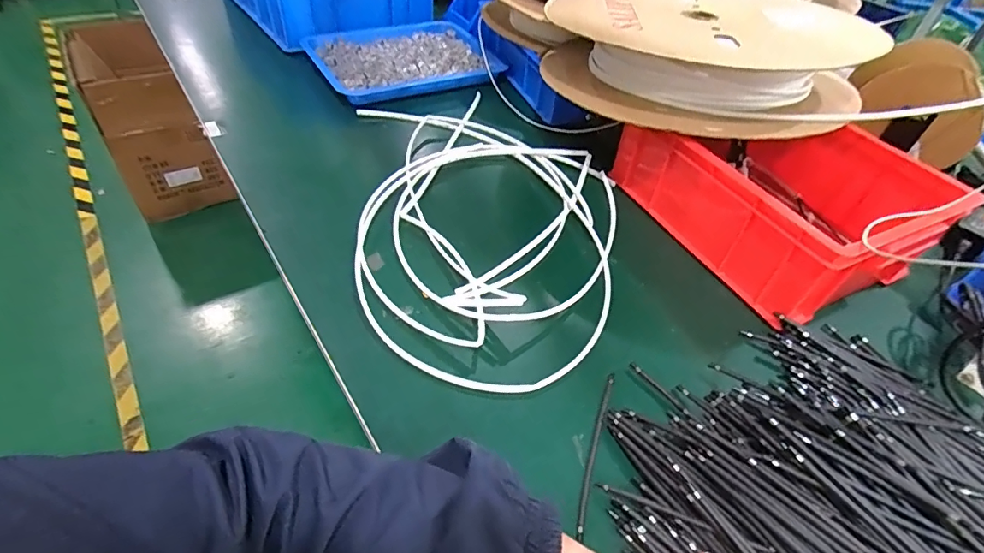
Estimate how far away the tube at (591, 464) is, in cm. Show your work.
Edges: (609, 374), (577, 539)
True size ≈ 14.9 cm
Apparent size = sqrt((609 - 577)^2 + (539 - 374)^2) = 168 px
Focal length ≈ 480 px
Distance from the camera = focal length * true size / apparent size = 480 * 14.9 / 168 = 42.6 cm
